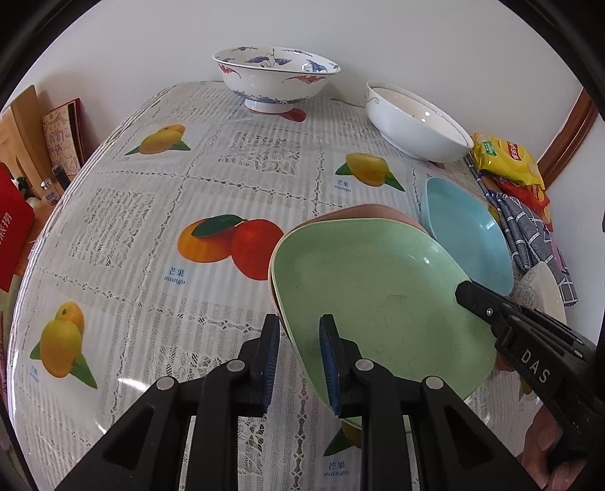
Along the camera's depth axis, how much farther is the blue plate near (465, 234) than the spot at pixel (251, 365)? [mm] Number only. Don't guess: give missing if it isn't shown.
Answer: 153
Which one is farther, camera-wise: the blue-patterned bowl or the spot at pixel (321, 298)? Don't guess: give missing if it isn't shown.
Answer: blue-patterned bowl
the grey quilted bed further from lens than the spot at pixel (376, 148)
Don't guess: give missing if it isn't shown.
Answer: missing
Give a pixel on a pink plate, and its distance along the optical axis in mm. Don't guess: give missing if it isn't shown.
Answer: (362, 211), 176 mm
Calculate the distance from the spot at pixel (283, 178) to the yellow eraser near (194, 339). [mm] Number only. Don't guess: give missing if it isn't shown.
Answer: missing
